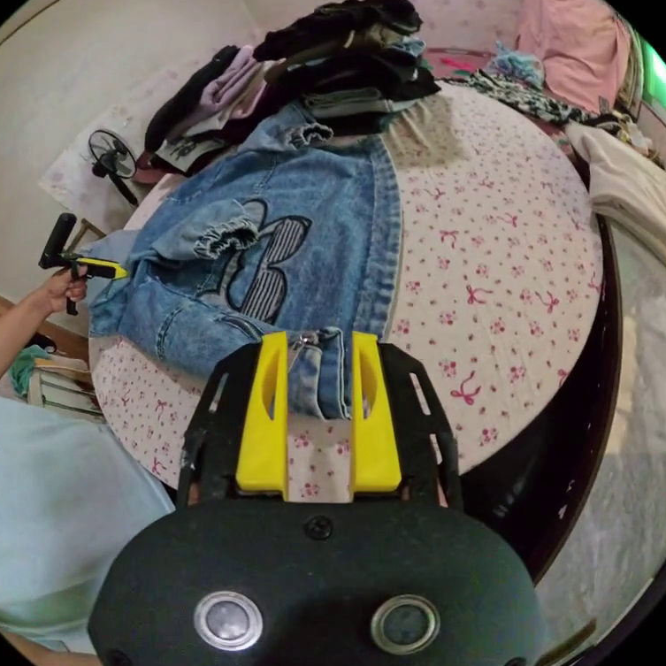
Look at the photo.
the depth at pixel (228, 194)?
476mm.
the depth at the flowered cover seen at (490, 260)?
278mm.
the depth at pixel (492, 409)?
219mm.
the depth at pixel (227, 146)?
642mm.
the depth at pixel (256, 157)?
458mm.
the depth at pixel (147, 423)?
328mm.
